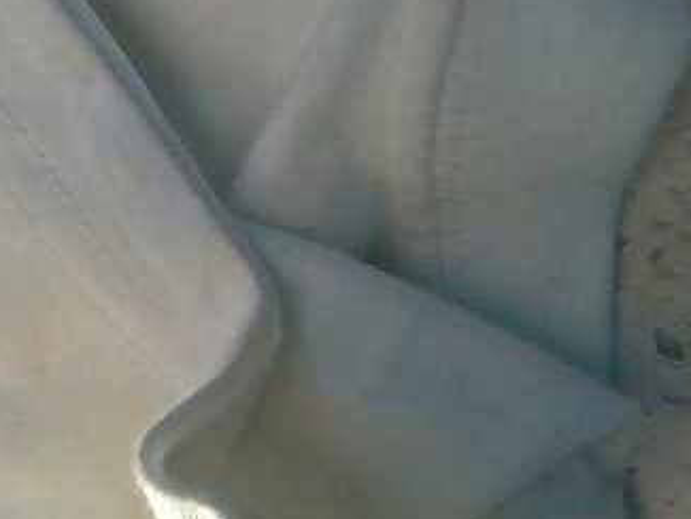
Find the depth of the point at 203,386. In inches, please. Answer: 3.7
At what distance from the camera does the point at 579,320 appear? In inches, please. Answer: 4.2
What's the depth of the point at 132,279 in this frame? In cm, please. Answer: 10.1
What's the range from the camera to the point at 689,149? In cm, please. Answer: 10.0
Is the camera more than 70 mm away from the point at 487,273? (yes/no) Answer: Yes
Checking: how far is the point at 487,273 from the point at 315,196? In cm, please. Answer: 2.3
